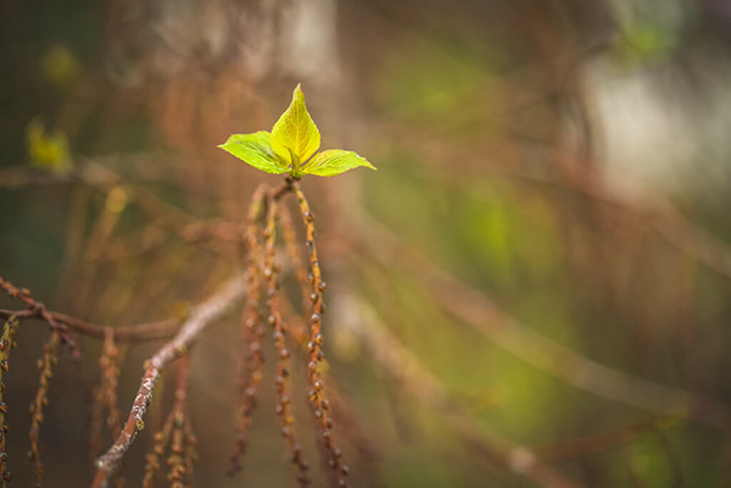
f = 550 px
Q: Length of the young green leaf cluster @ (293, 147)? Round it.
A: ~5 centimetres.
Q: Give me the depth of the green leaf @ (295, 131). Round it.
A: ~17 centimetres.
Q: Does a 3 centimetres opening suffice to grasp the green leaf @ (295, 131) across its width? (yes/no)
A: Yes.
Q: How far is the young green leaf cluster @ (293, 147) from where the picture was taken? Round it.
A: ~17 centimetres.
